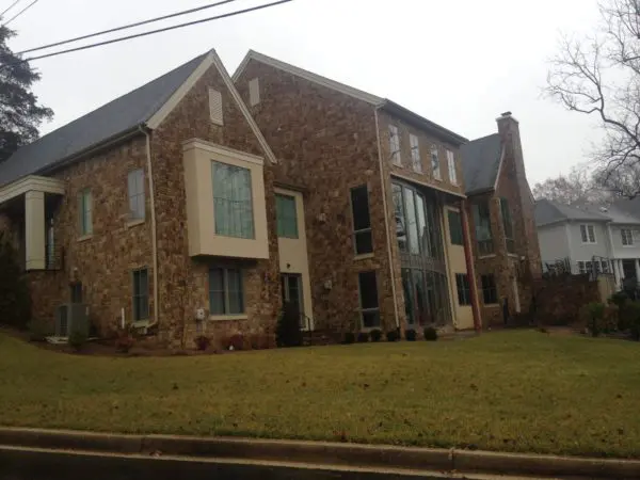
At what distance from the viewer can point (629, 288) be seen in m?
33.8

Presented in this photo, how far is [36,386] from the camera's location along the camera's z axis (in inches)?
418

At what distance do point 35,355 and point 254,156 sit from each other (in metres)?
9.21

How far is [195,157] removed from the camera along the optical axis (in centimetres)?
1831

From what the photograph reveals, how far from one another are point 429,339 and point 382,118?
8438 mm

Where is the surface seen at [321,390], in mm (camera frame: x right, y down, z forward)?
(24, 2252, 9352)

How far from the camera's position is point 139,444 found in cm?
712

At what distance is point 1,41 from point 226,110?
74.9 feet

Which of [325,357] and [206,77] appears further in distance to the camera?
[206,77]

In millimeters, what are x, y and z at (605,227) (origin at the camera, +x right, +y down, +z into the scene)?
(22476, -966, 49375)

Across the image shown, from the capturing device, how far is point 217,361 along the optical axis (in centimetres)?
1352

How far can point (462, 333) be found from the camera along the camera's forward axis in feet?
81.4

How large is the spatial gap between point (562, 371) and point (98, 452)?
25.0 feet

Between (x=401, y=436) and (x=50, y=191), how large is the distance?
17256 millimetres

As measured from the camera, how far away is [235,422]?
293 inches

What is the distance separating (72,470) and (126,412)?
183 centimetres

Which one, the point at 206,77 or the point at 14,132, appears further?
the point at 14,132

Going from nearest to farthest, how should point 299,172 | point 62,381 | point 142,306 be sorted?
1. point 62,381
2. point 142,306
3. point 299,172

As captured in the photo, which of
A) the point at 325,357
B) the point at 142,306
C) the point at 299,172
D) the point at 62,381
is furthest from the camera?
the point at 299,172

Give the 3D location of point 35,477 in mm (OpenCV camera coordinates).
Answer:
(-2838, 2369, 6258)

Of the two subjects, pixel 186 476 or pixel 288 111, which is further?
pixel 288 111

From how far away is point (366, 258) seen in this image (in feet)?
76.6

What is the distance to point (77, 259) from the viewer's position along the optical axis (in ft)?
65.1
